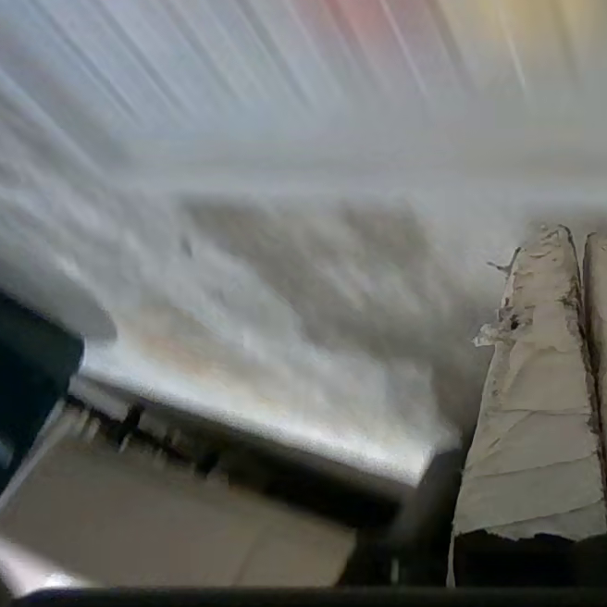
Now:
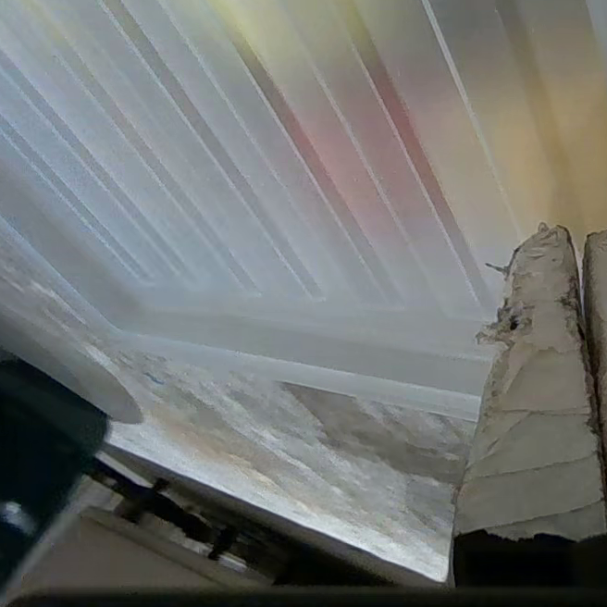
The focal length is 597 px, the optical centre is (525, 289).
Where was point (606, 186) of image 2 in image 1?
[575, 18]
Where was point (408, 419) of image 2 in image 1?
[388, 301]
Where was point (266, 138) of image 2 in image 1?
out of view
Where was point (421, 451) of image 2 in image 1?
[400, 336]
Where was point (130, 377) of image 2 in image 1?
[103, 287]
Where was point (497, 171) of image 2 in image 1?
[473, 10]
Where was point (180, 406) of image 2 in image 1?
[157, 316]
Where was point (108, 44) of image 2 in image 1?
out of view
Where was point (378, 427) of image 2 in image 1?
[359, 315]
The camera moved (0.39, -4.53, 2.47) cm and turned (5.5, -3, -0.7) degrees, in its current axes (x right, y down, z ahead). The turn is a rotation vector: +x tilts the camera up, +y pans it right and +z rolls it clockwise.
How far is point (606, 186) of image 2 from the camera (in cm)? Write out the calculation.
Match in image 1: (575, 18)
Lens distortion: small
Without the rotation = (575, 18) rotated by (-5.5, 3, 0.7) degrees = (607, 84)
Parallax in y = 84 − 186 = -102 px
Pixels from centre = 84 − 289 = -205 px
Depth = (focal length × move down − pixels from centre × move ahead) / parallax = (597 × (-4.53) − (-205) × 2.47) / (-102) = (-2704.41 − (-506.35)) / (-102) = -2198.06 / (-102) = 21.5 cm
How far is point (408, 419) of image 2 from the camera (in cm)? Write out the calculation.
Match in image 1: (388, 301)
Lens distortion: small
Without the rotation = (388, 301) rotated by (-5.5, 3, 0.7) degrees = (419, 357)
Parallax in y = 357 − 419 = -62 px
Pixels from centre = 357 − 289 = 68 px
Depth = (focal length × move down − pixels from centre × move ahead) / parallax = (597 × (-4.53) − 68 × 2.47) / (-62) = (-2704.41 − 167.96) / (-62) = -2872.37 / (-62) = 46.3 cm
